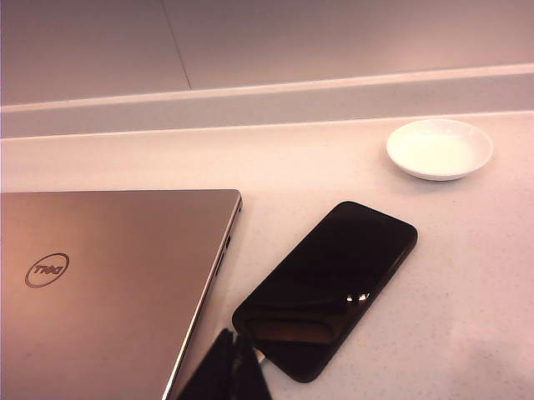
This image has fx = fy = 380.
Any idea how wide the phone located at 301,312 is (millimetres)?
81 millimetres.
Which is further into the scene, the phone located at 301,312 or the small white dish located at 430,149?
The small white dish.
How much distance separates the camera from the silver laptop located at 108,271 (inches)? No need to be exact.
13 inches.
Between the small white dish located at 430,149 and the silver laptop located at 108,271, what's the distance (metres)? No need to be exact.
0.35 metres.
